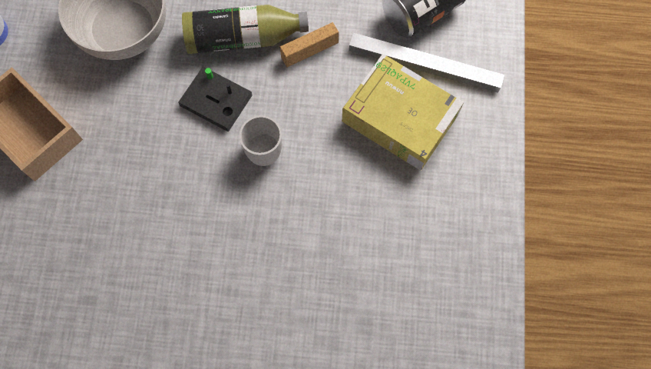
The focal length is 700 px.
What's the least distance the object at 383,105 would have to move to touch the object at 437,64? 0.016 metres
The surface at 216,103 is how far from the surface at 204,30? 0.107 metres
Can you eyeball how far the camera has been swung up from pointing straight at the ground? 18 deg
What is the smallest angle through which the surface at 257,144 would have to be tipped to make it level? 0 deg
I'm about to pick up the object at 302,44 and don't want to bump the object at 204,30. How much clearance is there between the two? 0.005 metres
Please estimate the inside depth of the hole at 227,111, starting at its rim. 0.010 metres
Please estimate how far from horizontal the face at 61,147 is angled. 90 deg
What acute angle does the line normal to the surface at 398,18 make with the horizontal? 0 deg
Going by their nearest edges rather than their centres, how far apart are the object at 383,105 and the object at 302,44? 0.077 metres
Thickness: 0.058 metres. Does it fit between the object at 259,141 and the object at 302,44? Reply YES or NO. YES
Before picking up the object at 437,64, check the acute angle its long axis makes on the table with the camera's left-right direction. 18 deg
